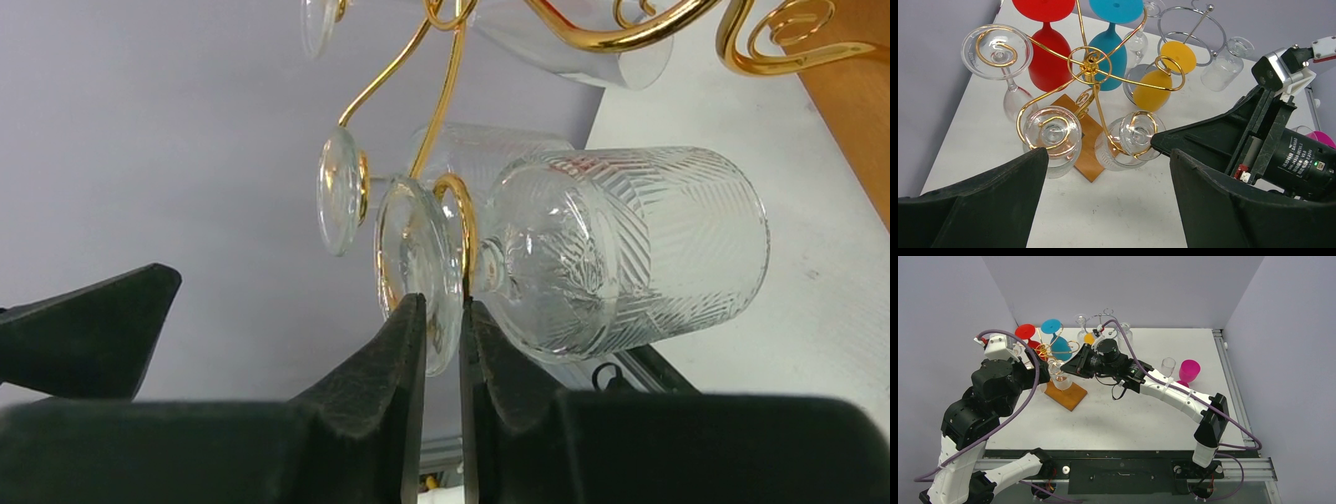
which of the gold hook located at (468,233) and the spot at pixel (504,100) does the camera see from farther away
The spot at pixel (504,100) is deeper.
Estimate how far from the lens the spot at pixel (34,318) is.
Looks like 8.6 inches.
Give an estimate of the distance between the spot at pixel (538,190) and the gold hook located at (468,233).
Roughly 1.1 inches.
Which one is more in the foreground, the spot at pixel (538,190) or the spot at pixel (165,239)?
That would be the spot at pixel (538,190).
